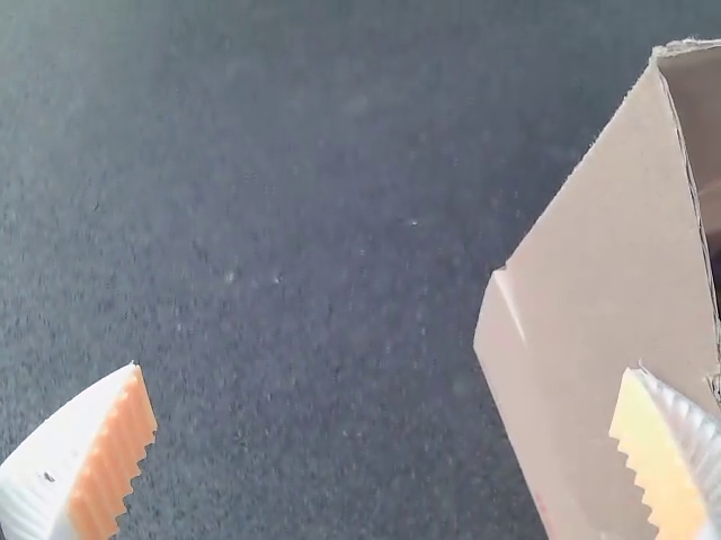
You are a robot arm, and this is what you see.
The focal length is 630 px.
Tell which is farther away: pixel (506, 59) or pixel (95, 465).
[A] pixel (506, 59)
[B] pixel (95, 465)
[A]
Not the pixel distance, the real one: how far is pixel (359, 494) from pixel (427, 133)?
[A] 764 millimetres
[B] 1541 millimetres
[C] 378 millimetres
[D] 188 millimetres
[D]
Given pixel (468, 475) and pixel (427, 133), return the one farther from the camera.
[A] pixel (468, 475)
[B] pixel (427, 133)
[B]
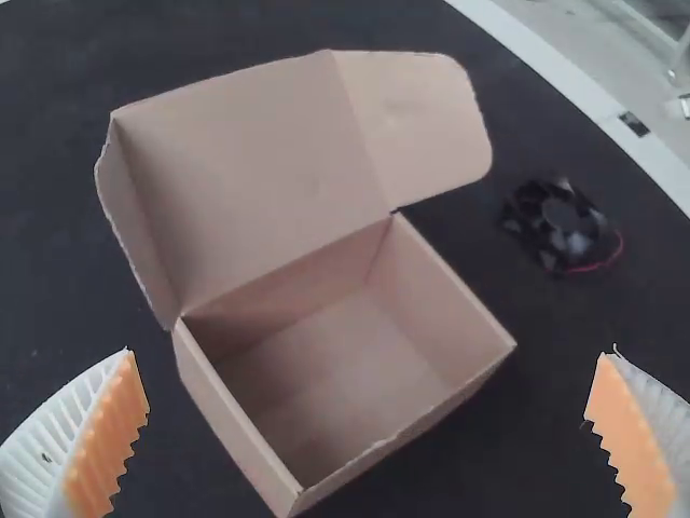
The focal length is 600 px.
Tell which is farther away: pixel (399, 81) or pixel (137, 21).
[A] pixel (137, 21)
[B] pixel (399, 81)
[A]
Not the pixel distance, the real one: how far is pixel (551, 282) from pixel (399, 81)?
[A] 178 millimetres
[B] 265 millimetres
[B]
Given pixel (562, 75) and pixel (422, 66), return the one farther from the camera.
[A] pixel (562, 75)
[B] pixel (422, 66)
[A]
